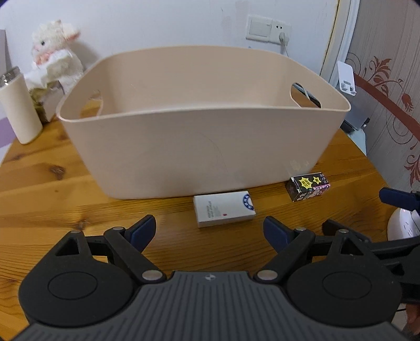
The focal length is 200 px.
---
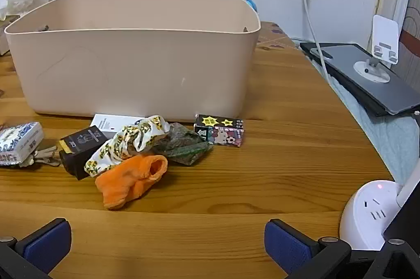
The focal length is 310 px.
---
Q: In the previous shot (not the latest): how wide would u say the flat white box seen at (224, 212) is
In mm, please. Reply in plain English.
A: 31 millimetres wide.
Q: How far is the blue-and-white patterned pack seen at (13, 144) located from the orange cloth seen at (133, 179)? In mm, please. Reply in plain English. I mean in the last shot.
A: It's about 125 millimetres.
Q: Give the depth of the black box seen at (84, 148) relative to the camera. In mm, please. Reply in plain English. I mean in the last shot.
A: Approximately 275 millimetres.
